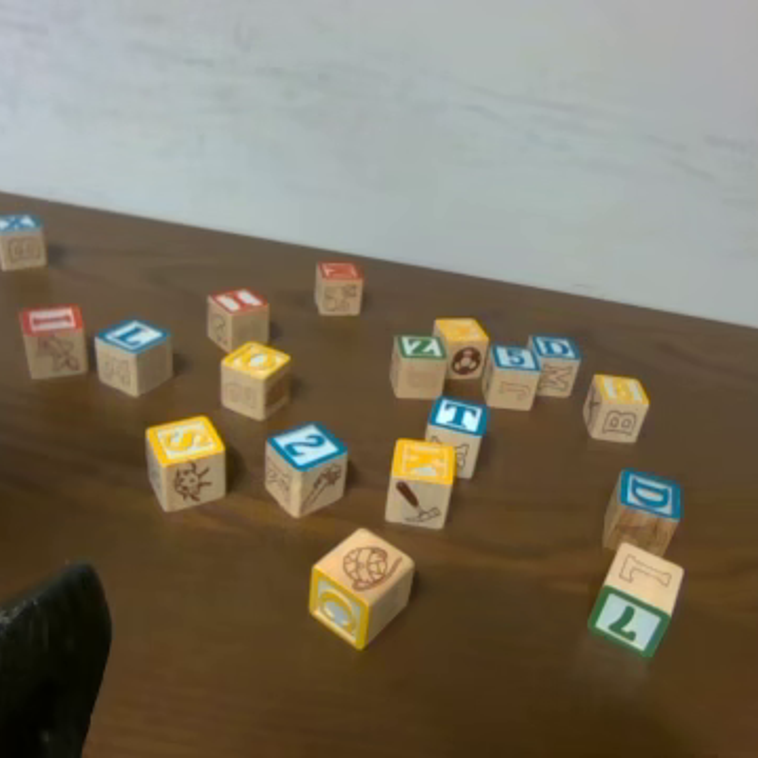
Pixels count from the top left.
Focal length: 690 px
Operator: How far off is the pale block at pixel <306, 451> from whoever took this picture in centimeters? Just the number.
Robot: 32.9
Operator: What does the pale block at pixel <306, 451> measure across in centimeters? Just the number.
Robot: 3.9
